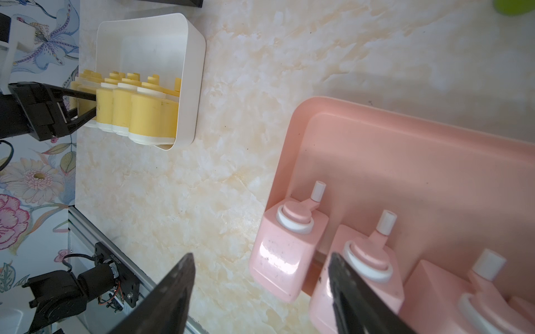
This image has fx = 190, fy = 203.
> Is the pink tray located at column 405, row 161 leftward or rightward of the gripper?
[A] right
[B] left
A
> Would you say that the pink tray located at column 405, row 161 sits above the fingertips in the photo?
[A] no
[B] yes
B
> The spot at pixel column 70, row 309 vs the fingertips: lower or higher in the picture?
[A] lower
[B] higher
A
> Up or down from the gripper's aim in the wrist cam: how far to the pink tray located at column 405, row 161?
Up by 0.2 inches.
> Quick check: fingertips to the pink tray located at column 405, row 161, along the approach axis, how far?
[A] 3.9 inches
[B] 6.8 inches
A
